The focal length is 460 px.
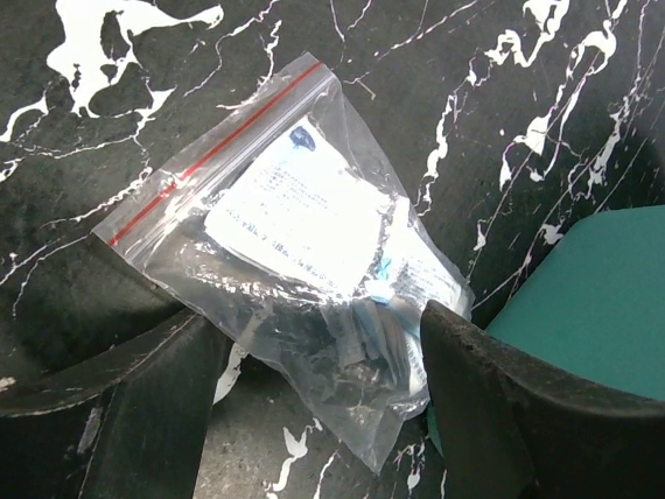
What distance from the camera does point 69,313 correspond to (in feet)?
0.431

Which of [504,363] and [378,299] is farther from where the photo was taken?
[378,299]

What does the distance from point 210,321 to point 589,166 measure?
0.207 metres

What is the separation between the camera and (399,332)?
0.153 meters

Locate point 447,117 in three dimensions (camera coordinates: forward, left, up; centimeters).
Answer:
(19.4, -4.9, 5.6)

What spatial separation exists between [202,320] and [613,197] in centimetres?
22.5

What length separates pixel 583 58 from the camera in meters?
0.235

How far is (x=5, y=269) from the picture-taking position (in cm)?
12.5

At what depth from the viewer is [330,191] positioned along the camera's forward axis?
144 mm

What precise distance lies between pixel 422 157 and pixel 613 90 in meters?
0.135

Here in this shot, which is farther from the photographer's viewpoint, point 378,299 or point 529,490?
point 378,299

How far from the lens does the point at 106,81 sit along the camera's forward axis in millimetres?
137

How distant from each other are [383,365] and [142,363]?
0.287ft

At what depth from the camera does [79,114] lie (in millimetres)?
133

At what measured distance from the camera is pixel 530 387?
7.7cm

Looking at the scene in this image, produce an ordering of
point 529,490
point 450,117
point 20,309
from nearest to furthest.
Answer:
point 529,490, point 20,309, point 450,117

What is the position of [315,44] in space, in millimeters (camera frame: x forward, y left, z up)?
(167, 6, 75)

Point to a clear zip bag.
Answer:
(299,216)
